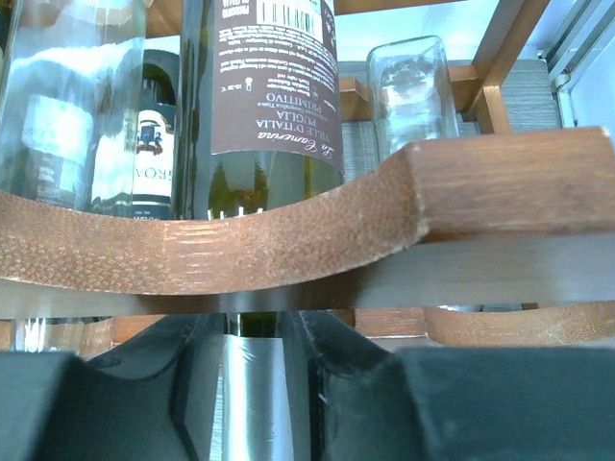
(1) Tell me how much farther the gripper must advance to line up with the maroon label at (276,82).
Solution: 59 mm
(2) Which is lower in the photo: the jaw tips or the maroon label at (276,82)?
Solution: the jaw tips
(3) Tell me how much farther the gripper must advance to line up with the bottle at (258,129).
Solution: 40 mm
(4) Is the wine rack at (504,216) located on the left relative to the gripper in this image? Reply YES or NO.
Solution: NO
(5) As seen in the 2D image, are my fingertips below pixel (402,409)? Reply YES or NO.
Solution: NO
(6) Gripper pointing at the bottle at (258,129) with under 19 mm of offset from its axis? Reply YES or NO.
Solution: NO
